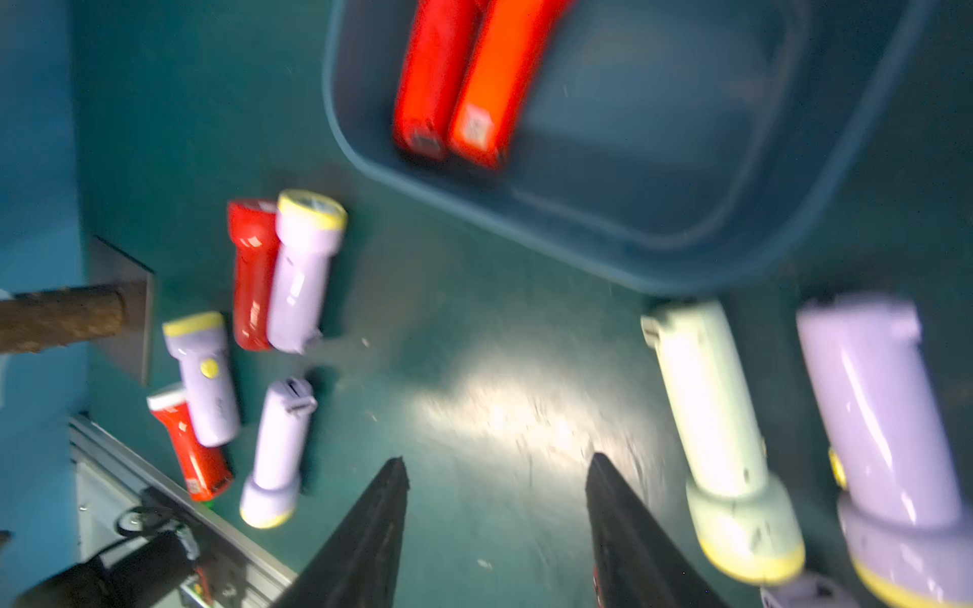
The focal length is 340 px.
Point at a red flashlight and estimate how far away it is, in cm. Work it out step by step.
Position in the image: (251, 214)
Edges: (252, 199), (258, 350)
Span in the image = sqrt((258 - 252)**2 + (350 - 199)**2) = 151 px
True span ~ 11.9 cm
Depth = focal length * true span / span in the image = 340 * 11.9 / 151 = 26.8 cm
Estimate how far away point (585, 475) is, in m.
0.230
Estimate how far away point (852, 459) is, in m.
0.155
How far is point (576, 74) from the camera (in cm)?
20.7
